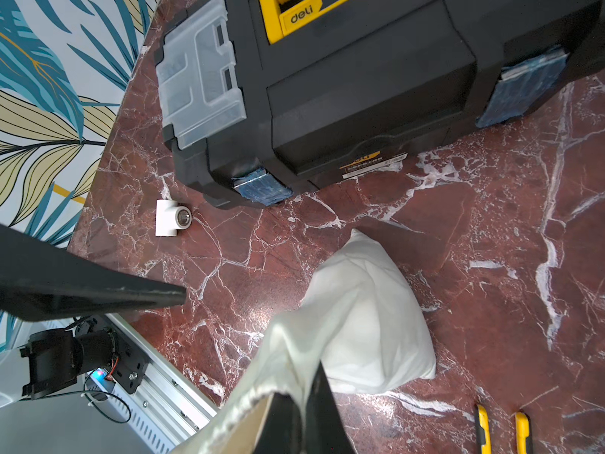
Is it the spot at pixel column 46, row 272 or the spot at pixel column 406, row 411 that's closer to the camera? the spot at pixel column 46, row 272
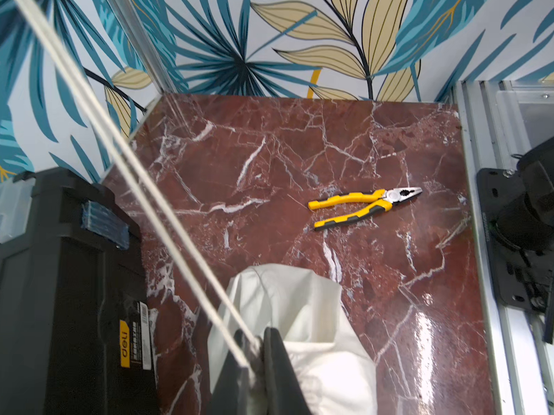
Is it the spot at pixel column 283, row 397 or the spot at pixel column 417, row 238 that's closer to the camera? the spot at pixel column 283, row 397
